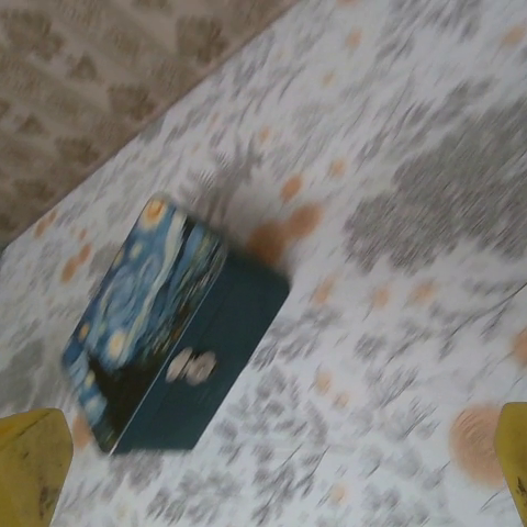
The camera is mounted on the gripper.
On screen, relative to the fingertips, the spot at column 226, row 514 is lower.
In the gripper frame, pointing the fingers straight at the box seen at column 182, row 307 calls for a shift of 6 centimetres to the left and 8 centimetres down.
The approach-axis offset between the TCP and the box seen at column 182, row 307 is 18 centimetres.
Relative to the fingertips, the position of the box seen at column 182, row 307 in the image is higher.
